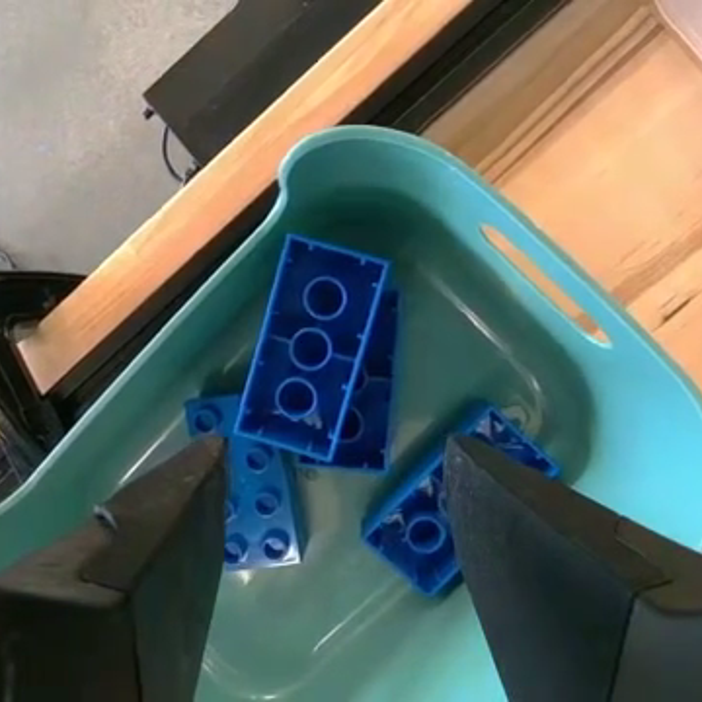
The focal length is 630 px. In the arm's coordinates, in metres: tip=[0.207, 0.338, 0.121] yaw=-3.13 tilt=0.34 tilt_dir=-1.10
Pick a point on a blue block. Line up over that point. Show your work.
Blue block: pixel (332, 279)
Where the gripper would land: (371, 397)
Gap right in the picture ≈ -0.011 m
Gap up in the picture ≈ 0.039 m
Picture right, in the arm's axes = (cos(yaw), sin(yaw)) = (cos(-3.13), sin(-3.13)) = (-1.000, -0.012)
Picture up, in the arm's axes = (-sin(yaw), cos(yaw)) = (0.012, -1.000)
Move = gap right × picture right + gap up × picture up = -0.011 × (-1.000, -0.012) + 0.039 × (0.012, -1.000) = (0.011, -0.039) m
Target = tip + move = (0.207, 0.338) + (0.011, -0.039) = (0.218, 0.299) m
Distance to move = √(0.011² + (-0.039)²) = 0.041 m
Lined up to begin with (within 0.02 m)? 0.041 ≥ 0.02, so no
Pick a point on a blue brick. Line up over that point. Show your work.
Blue brick: pixel (268, 535)
Where the gripper would land: (371, 397)
Gap right in the picture ≈ -0.037 m
Gap up in the picture ≈ -0.050 m
Picture right, in the arm's axes = (cos(yaw), sin(yaw)) = (cos(-3.13), sin(-3.13)) = (-1.000, -0.012)
Picture up, in the arm's axes = (-sin(yaw), cos(yaw)) = (0.012, -1.000)
Move = gap right × picture right + gap up × picture up = -0.037 × (-1.000, -0.012) + (-0.050) × (0.012, -1.000) = (0.036, 0.050) m
Target = tip + move = (0.207, 0.338) + (0.036, 0.050) = (0.243, 0.388) m
Distance to move = √(0.036² + 0.050²) = 0.062 m
Lined up to begin with (within 0.02 m)? 0.062 ≥ 0.02, so no
